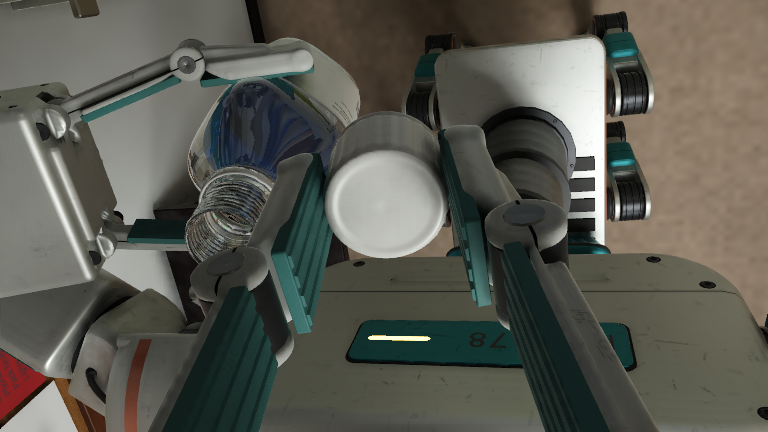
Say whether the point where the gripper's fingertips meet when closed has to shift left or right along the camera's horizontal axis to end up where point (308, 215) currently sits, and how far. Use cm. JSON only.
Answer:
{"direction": "left", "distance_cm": 2.0}

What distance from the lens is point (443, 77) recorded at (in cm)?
112.7

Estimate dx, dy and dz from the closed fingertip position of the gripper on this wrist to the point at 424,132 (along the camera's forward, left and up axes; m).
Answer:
(0.013, -0.012, 0.022)

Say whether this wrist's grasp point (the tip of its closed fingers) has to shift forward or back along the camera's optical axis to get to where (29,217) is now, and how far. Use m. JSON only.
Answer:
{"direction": "forward", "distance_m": 0.130}

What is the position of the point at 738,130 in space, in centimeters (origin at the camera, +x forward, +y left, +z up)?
(155.6, -91.8, 22.1)

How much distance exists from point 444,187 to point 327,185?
0.109 ft

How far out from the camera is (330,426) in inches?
16.29

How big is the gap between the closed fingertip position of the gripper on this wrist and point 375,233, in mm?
11

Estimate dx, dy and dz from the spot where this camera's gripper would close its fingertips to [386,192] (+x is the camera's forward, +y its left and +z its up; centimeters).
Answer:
(-0.2, 0.0, 0.3)

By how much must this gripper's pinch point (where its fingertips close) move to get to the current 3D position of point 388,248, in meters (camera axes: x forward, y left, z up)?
(0.007, -0.001, -0.014)

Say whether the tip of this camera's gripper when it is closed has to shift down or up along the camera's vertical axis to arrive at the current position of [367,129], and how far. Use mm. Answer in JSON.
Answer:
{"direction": "up", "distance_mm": 22}

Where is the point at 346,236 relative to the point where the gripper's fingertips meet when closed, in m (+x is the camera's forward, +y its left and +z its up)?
(0.005, 0.011, -0.010)

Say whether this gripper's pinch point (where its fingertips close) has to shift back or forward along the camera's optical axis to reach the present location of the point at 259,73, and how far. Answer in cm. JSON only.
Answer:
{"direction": "forward", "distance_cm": 13.2}

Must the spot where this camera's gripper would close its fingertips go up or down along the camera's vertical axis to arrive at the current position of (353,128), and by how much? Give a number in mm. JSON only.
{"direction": "up", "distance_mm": 23}

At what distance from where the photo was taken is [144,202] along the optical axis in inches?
48.39

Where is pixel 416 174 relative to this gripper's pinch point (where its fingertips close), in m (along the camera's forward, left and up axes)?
(-0.005, -0.009, 0.008)

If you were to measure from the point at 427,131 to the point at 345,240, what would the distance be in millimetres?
44

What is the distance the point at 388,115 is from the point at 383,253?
0.141 ft

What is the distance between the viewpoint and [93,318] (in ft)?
1.82

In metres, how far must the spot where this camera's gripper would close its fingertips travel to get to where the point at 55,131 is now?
0.21
